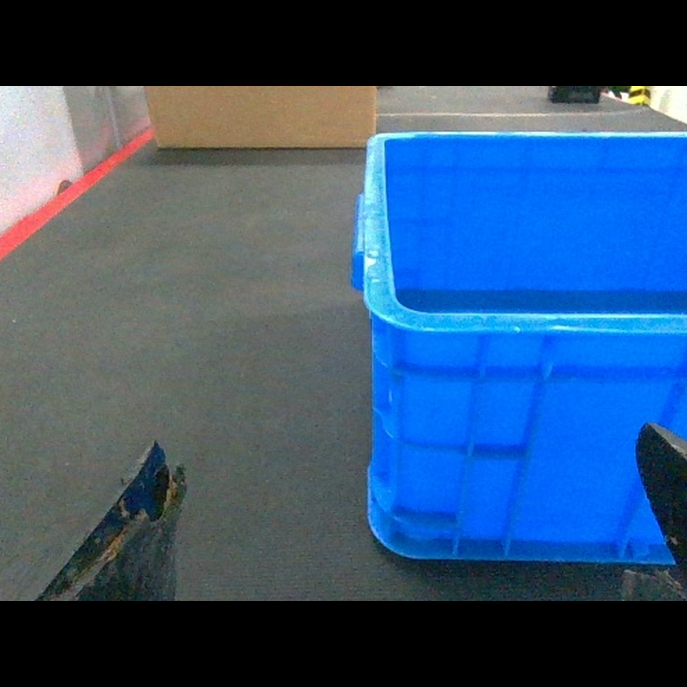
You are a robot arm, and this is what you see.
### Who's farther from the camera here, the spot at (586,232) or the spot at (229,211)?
The spot at (229,211)

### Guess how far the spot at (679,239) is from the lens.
Approx. 21.0 in

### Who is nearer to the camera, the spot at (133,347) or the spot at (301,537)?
The spot at (301,537)

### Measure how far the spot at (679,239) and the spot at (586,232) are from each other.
Approx. 3.6 in

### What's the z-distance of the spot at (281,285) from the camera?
Approx. 24.7 in

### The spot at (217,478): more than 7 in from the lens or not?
Yes

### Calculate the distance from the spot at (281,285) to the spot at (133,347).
Approx. 6.9 in

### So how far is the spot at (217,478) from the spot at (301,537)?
Approx. 3.1 in

